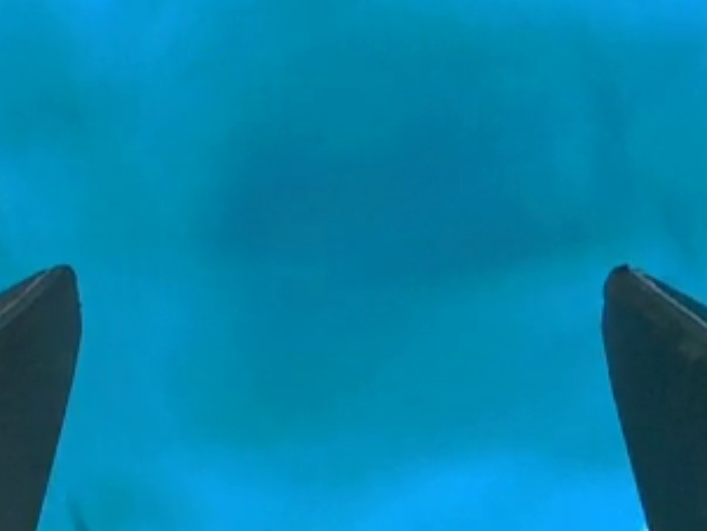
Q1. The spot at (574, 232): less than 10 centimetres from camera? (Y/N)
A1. N.

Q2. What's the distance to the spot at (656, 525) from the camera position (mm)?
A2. 128

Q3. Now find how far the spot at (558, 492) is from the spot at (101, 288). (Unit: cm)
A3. 11.6

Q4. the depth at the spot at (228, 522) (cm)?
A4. 22.5

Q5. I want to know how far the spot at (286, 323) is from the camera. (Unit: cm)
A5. 20.6

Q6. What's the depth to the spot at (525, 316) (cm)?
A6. 20.6

